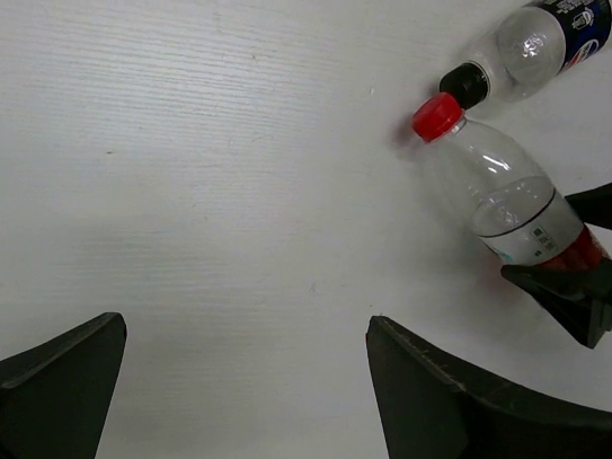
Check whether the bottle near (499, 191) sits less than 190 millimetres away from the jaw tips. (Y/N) N.
